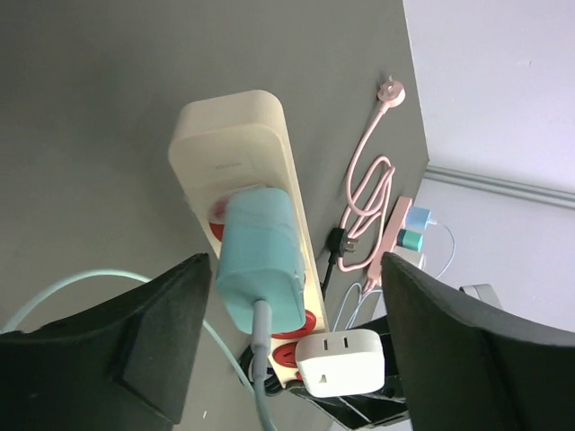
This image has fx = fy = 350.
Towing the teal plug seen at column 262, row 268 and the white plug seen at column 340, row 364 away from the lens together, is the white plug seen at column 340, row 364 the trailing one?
no
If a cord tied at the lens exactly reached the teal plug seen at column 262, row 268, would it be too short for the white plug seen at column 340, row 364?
yes
